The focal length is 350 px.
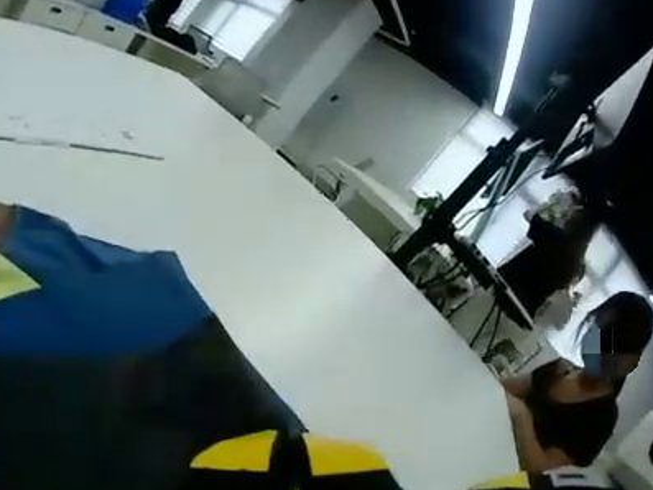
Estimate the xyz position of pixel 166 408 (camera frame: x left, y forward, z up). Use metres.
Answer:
(0.065, 0.120, -0.066)

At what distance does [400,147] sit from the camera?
4516mm

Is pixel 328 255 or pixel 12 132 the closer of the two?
pixel 12 132

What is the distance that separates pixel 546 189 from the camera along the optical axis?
13.365 feet

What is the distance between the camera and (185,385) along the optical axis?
135 mm

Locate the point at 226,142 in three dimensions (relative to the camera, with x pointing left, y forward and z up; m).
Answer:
(0.155, 0.523, 0.168)

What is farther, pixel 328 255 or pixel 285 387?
pixel 328 255

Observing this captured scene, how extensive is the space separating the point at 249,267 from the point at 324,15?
430.4cm

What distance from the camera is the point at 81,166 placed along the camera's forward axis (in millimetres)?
208

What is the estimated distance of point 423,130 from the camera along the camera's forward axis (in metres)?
4.433

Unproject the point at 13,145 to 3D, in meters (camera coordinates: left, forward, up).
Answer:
(0.216, 0.165, 0.083)

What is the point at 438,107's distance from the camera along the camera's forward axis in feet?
14.330

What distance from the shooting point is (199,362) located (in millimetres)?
153

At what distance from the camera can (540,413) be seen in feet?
2.353

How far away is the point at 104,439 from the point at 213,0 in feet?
21.019

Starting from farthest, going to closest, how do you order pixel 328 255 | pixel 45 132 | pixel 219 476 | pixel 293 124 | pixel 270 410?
pixel 293 124 → pixel 328 255 → pixel 45 132 → pixel 270 410 → pixel 219 476

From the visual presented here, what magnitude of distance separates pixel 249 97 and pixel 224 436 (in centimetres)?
283.1

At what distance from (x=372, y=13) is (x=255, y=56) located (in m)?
1.579

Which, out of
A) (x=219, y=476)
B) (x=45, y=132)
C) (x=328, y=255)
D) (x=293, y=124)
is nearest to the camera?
(x=219, y=476)

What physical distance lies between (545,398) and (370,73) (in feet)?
15.727

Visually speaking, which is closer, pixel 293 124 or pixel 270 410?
pixel 270 410

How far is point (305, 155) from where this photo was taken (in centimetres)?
483.7

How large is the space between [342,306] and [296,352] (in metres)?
0.116
